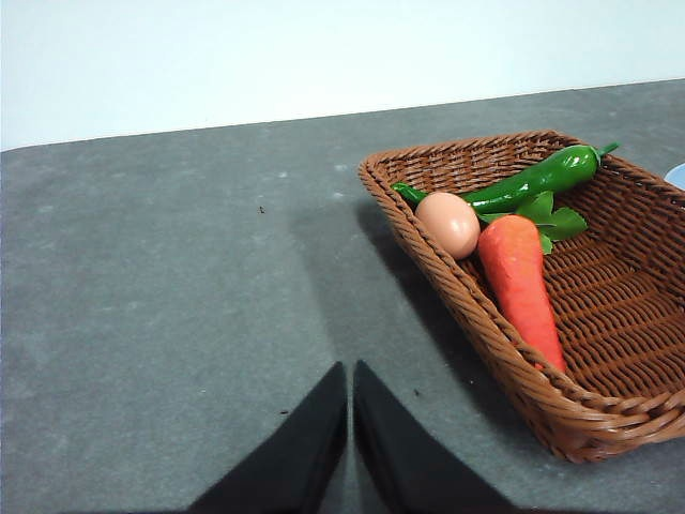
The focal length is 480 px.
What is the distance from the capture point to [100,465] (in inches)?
9.63

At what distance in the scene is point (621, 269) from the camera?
0.34m

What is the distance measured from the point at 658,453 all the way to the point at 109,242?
1.397 ft

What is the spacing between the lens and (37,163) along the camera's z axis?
23.93 inches

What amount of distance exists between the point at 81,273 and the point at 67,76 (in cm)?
35.4

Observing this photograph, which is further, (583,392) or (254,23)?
(254,23)

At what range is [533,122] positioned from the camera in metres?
0.66

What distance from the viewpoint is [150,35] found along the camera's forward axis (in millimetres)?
606

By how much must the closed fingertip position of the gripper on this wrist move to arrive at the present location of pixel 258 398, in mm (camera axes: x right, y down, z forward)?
(-53, 50, 152)

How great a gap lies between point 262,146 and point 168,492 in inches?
18.55

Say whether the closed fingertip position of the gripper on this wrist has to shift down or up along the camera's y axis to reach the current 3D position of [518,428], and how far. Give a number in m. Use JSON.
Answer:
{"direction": "down", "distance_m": 0.059}

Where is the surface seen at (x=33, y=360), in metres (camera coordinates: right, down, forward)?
(-0.200, 0.065, 0.309)

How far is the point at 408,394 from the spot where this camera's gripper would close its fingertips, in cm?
16.1

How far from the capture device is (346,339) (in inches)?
12.33

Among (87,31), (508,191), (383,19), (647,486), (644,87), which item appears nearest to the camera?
(647,486)

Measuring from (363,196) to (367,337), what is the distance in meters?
0.21

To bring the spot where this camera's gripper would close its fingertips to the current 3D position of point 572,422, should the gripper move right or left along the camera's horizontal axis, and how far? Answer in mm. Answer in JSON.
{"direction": "right", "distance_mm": 81}

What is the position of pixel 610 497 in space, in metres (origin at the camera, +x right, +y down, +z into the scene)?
(0.117, 0.108, 0.219)

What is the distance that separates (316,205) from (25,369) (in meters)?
0.27

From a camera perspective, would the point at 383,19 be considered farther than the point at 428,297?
Yes

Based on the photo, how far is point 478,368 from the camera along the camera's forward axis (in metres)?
0.29

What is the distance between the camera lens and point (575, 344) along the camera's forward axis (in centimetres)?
28.4

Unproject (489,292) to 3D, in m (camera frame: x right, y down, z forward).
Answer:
(0.091, 0.023, 0.320)

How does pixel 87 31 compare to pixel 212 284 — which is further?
pixel 87 31

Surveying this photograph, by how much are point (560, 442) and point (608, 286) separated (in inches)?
5.87

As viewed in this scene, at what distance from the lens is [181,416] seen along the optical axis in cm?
26.8

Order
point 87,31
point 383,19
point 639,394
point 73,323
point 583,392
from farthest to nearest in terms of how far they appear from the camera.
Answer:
point 383,19, point 87,31, point 73,323, point 639,394, point 583,392
